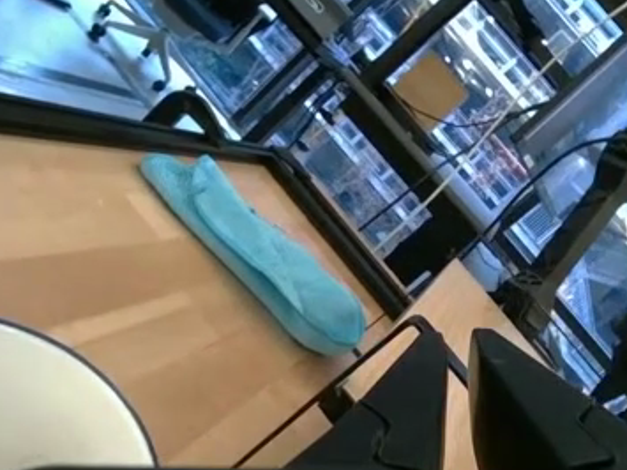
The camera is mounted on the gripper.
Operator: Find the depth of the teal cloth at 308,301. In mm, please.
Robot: 518 mm
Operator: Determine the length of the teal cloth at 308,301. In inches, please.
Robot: 9.5 in
